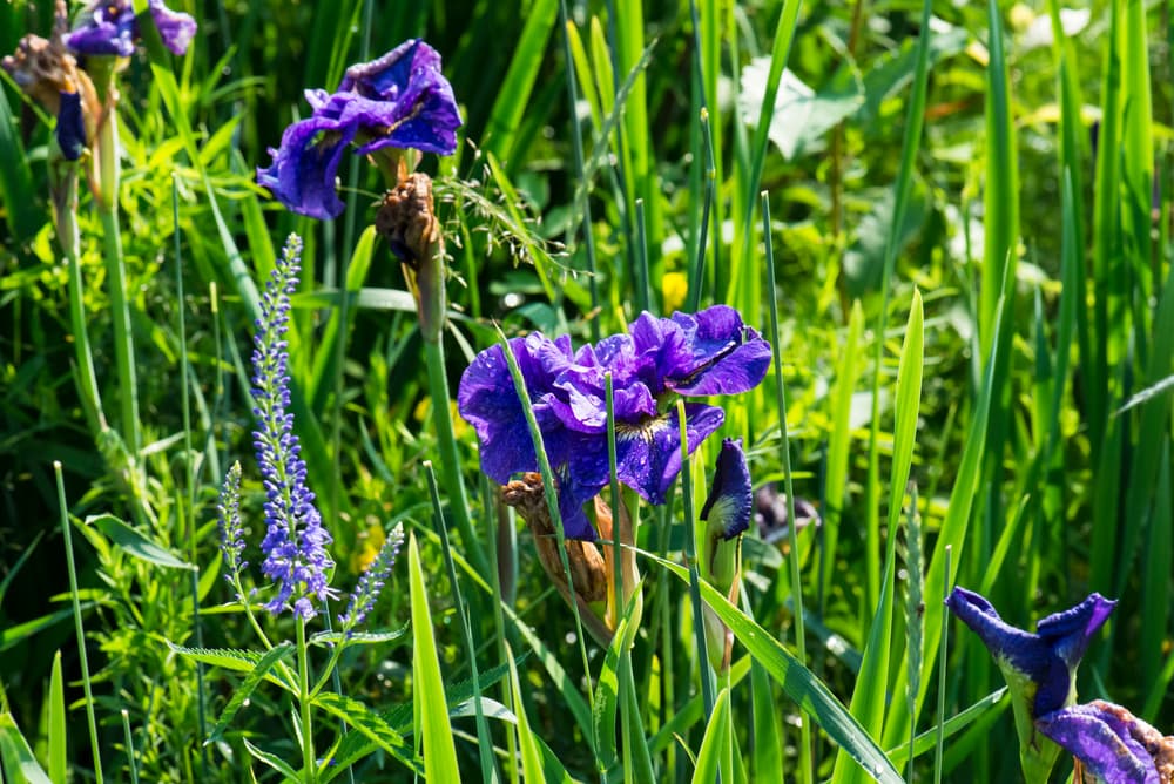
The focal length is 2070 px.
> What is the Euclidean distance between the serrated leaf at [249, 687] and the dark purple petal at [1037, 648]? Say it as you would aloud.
Two hundred sixty-six millimetres
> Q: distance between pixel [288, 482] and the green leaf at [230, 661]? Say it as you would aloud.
Seventy-two millimetres
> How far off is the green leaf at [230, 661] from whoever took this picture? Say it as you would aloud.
Seven hundred eight millimetres
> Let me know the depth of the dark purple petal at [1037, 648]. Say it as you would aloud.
Seven hundred three millimetres
